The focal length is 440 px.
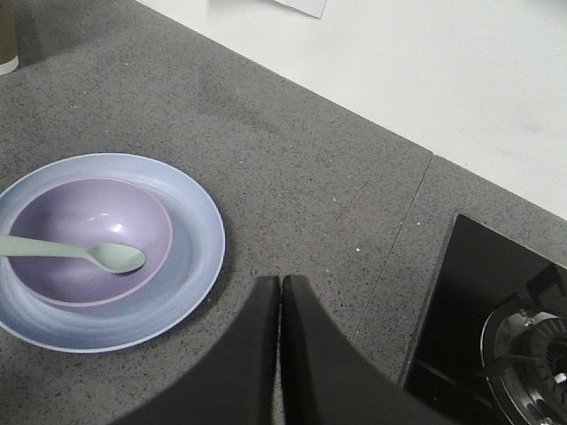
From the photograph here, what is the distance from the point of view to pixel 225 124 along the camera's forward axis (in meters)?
0.59

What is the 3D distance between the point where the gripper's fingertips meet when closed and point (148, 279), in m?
0.27

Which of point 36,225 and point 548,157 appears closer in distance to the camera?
point 36,225

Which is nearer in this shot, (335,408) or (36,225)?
(335,408)

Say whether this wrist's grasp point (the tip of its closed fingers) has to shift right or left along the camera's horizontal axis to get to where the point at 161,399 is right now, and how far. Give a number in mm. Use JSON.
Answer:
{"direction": "left", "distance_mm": 18}

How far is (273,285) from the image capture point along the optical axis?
0.360 ft

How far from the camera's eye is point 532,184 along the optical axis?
0.61 m

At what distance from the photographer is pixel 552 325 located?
44.0 cm

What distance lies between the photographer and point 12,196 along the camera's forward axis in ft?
1.38

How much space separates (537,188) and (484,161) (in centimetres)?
7.8

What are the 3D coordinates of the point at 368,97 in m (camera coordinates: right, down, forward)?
(0.125, -0.146, 0.649)

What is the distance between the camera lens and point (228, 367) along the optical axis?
0.07 meters

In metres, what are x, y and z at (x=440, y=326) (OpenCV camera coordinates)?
(0.160, 0.133, 0.452)

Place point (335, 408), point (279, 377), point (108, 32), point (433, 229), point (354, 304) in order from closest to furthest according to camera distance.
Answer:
point (335, 408) → point (279, 377) → point (354, 304) → point (433, 229) → point (108, 32)

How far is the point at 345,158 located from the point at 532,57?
0.25 m

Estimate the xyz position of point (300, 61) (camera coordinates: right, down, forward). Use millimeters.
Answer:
(25, -206, 666)

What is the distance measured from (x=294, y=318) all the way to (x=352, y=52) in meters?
0.58

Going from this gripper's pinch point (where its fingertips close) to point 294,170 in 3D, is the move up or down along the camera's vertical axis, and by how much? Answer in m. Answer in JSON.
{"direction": "up", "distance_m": 0.064}

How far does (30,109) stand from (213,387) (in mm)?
563

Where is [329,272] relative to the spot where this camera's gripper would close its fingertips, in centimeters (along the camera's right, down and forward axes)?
(4.8, 5.1, 35.1)

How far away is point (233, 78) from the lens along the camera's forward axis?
2.178 ft

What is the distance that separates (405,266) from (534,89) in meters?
0.27

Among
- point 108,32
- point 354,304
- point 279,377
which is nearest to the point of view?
point 279,377

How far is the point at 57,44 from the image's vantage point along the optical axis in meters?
0.62

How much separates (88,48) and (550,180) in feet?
2.19

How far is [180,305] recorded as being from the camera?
0.39m
